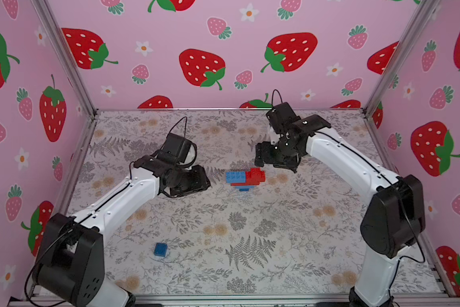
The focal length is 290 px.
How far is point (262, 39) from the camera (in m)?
1.030
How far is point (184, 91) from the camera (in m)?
1.185
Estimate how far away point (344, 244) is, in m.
0.878
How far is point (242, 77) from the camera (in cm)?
114.9
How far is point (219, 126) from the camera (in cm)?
118.6
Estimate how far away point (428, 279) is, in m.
0.821
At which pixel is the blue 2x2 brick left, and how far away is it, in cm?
(160, 249), 85.8 cm
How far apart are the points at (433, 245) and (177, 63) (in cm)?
105.3
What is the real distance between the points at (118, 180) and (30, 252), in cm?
32.5
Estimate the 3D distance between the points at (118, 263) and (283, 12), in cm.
93.0
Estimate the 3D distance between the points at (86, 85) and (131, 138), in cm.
28.2
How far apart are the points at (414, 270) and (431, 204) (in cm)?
21.8
